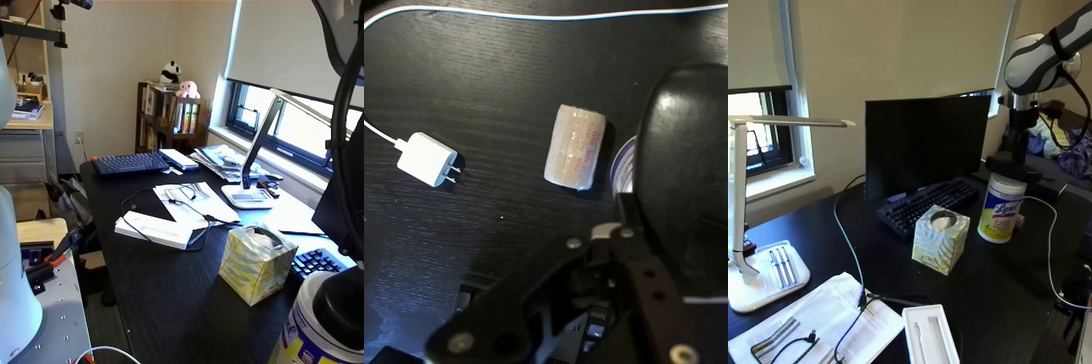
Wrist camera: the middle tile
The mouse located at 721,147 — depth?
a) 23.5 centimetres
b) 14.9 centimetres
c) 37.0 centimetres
b)
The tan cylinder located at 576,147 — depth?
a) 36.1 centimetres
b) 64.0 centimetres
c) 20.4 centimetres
a)
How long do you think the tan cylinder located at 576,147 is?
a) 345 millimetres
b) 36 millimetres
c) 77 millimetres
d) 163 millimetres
c)
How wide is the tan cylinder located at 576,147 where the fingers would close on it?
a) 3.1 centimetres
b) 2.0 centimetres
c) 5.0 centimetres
c)
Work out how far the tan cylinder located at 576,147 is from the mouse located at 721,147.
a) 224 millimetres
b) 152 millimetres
a)
